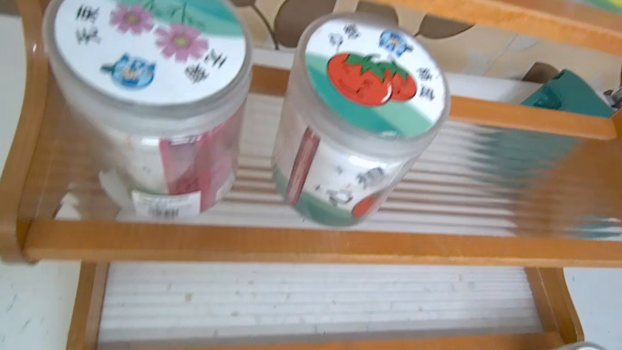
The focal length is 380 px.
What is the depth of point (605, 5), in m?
0.172
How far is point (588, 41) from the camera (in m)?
0.161
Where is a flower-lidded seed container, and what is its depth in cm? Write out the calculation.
Position in the image: (149, 38)
Edges: (86, 122), (249, 40)
Apparent span = sqrt((249 - 86)^2 + (122 - 40)^2) = 182 px
True span: about 7.7 cm
Distance from the camera = focal length * true span / apparent span = 380 * 7.7 / 182 = 16.1 cm
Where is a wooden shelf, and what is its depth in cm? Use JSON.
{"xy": [335, 242], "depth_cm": 23.6}
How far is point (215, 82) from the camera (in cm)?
16.1
